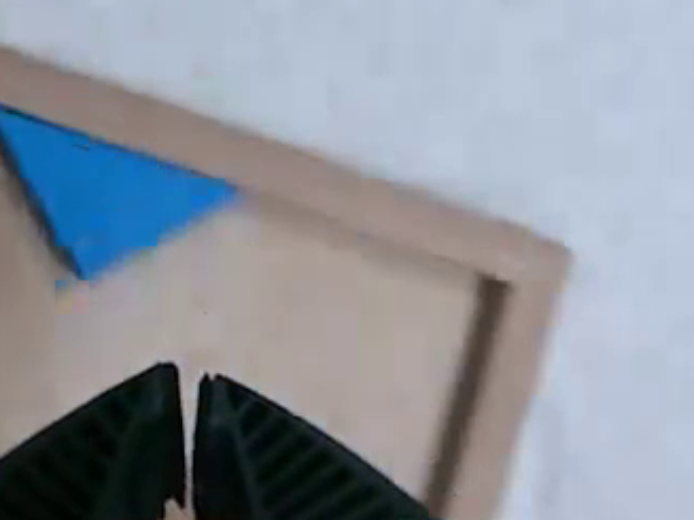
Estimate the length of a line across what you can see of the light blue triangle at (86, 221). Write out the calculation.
True size ≈ 2.5 cm
Edges: (70, 269), (113, 143)
Apparent size = √((113 - 70)² + (269 - 143)²) = 133 px
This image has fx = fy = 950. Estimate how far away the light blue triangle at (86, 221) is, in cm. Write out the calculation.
Depth = focal length × true size / apparent size = 950 × 2.5 / 133 = 17.9 cm
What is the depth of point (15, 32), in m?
0.178
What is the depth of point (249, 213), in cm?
18.2
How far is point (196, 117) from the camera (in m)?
0.176
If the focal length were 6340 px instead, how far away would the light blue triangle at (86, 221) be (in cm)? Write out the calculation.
Depth = focal length × true size / apparent size = 6340 × 2.5 / 133 = 119.2 cm
